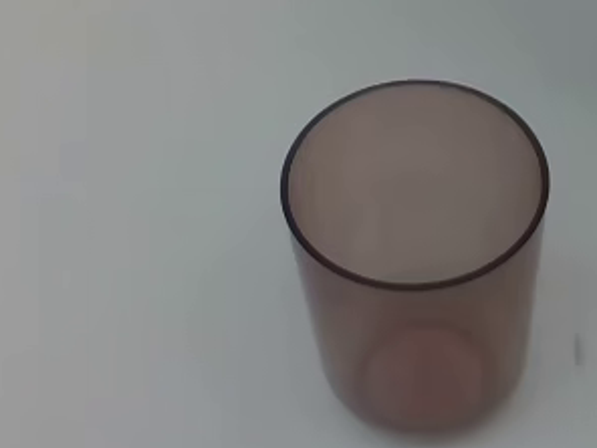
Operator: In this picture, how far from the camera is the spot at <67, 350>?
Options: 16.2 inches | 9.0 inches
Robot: 16.2 inches
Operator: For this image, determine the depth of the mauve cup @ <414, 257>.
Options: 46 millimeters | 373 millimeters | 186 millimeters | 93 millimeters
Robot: 373 millimeters
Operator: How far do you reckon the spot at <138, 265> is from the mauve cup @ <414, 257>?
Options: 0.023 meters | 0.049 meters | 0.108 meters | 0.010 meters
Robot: 0.108 meters
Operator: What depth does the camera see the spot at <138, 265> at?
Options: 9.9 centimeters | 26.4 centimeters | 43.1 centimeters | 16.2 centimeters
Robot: 43.1 centimeters
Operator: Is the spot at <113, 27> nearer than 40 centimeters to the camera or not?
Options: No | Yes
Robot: No
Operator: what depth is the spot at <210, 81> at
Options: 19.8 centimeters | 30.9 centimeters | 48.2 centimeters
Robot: 48.2 centimeters
